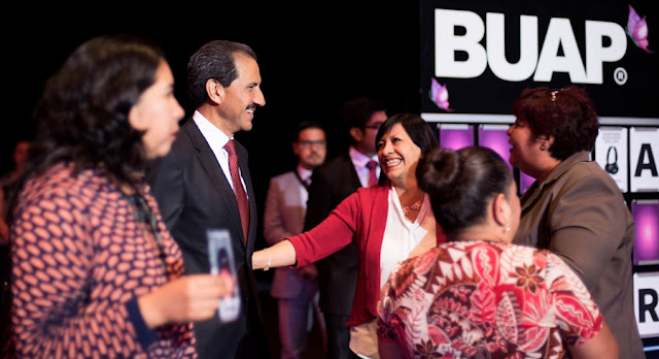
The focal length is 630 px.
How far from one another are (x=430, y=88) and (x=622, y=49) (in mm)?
1462

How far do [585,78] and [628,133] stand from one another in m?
0.47

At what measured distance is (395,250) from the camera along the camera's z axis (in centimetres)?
256

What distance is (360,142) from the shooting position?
428cm

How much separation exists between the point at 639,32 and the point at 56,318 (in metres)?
4.22

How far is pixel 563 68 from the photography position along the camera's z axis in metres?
4.11

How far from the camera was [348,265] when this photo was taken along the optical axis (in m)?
3.96

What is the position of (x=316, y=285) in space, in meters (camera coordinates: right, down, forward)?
(-0.10, 0.81, 4.88)

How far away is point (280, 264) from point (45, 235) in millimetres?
1403

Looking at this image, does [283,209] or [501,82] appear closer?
[501,82]

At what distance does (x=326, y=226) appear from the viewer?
2.72 metres

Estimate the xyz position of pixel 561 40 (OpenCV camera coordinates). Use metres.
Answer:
(1.51, -0.90, 4.11)

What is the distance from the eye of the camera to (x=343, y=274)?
3936 millimetres

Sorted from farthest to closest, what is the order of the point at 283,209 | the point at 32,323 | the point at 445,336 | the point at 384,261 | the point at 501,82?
the point at 283,209, the point at 501,82, the point at 384,261, the point at 445,336, the point at 32,323

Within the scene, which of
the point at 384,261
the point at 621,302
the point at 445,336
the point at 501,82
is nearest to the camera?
the point at 445,336

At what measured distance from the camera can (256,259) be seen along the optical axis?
254 centimetres

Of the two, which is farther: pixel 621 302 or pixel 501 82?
pixel 501 82

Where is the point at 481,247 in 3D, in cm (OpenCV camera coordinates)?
(36, 16, 149)

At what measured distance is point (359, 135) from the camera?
4.32 metres

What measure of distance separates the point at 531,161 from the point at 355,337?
1023mm

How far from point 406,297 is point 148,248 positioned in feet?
2.09

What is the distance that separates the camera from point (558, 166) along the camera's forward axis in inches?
86.3
